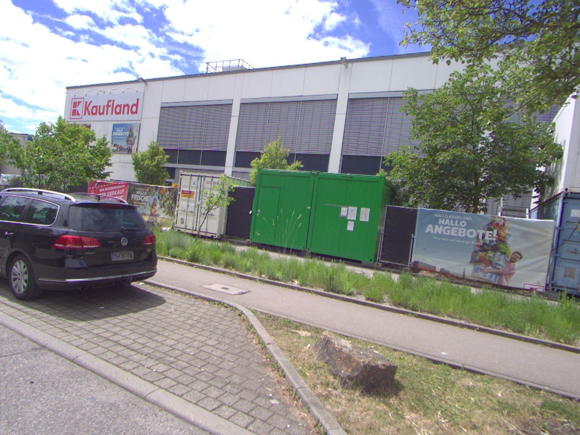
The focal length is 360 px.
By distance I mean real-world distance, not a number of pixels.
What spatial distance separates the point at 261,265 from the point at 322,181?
5.74 metres

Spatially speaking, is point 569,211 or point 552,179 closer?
point 569,211

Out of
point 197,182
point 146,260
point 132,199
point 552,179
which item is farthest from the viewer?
point 132,199

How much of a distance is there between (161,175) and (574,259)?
1951 cm

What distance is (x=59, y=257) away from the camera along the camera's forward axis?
439 cm

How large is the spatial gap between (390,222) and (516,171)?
4.01 metres

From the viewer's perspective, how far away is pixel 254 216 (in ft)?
46.2

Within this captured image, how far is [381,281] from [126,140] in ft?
96.7

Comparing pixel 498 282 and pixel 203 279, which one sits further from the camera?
pixel 498 282

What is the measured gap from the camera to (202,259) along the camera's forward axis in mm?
8602

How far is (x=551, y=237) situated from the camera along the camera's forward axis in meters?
10.0

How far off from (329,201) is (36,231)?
9.47 m

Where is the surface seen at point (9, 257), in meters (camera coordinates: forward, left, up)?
(4.85, 3.95, -0.53)

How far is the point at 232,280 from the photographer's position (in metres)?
7.35

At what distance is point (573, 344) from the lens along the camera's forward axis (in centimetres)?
535

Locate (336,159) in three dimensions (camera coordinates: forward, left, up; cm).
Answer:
(2249, -287, 346)

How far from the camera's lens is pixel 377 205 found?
1207 centimetres

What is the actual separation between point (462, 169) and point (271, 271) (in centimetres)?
739

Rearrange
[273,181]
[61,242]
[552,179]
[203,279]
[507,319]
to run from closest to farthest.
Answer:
[61,242] → [507,319] → [203,279] → [552,179] → [273,181]

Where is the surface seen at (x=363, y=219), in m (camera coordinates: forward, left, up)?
(12.26, -2.47, -0.08)

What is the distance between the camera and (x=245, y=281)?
7385mm

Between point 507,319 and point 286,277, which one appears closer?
point 507,319

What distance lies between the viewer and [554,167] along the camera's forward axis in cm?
1185
